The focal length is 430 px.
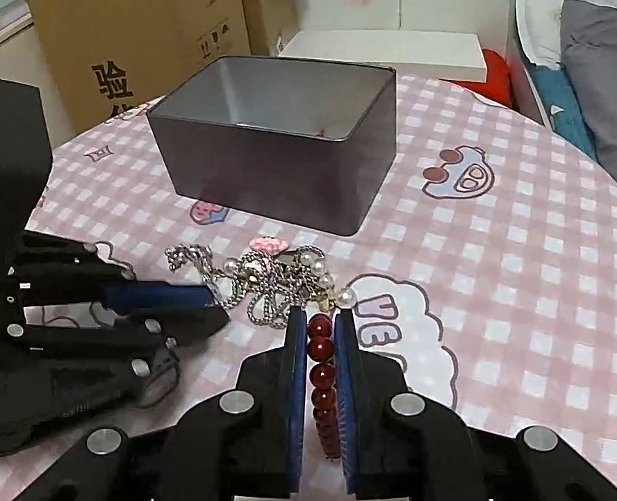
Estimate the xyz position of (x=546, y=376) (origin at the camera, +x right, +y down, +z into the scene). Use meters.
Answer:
(0.112, 0.062, 0.176)

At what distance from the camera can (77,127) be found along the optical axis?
3.400 ft

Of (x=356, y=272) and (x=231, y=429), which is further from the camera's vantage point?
(x=356, y=272)

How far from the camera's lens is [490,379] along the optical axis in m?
0.181

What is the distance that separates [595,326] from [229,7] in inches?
41.00

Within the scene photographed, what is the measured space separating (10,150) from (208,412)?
0.079m

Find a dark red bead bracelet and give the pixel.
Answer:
[320, 373]

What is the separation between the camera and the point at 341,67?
0.888 ft

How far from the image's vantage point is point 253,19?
3.511 ft

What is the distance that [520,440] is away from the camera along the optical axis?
2.61 inches

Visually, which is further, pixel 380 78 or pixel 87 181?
pixel 87 181

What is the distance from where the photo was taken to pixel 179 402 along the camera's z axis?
7.55 inches

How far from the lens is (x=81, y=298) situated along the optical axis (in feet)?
0.632

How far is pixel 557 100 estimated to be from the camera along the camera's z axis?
83.9 centimetres

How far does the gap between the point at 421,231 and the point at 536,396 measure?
11.9 centimetres

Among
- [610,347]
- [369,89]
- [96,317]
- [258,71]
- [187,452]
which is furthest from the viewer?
[258,71]

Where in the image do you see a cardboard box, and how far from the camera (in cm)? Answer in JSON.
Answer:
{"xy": [137, 40], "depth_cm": 78.8}

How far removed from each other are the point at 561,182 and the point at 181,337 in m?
0.263

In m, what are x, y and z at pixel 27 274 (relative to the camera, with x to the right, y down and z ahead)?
(-0.125, 0.013, 0.163)
